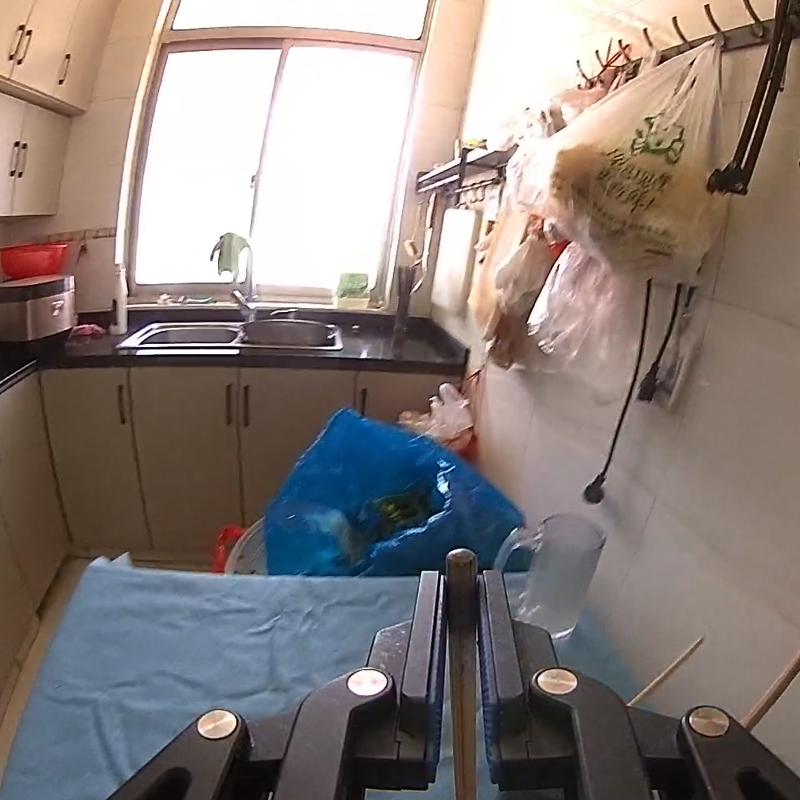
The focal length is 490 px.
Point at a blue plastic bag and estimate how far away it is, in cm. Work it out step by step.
Location: (371, 478)
Opposite edges: (280, 491), (502, 494)
Apparent size = √((502 - 280)² + (494 - 491)²) = 222 px
True size ≈ 40.6 cm
Depth = focal length × true size / apparent size = 490 × 40.6 / 222 = 89.6 cm
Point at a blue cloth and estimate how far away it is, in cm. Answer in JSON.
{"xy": [146, 650], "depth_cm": 44.2}
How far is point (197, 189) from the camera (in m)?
1.571
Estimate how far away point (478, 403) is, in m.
1.424
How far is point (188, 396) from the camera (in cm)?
132.2
